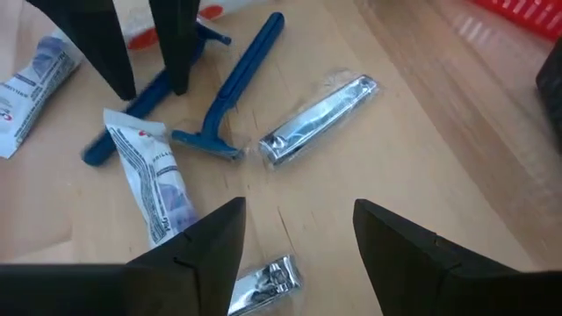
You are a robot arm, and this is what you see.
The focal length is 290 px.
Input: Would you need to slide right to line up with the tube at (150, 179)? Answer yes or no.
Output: No.
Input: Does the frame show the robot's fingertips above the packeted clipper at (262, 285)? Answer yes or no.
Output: Yes.
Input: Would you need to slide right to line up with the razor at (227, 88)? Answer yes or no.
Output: No.
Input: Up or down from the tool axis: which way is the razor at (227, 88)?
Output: Up.
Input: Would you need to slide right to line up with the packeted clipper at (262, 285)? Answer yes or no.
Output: No.
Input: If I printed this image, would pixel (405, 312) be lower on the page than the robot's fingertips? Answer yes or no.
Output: Yes.
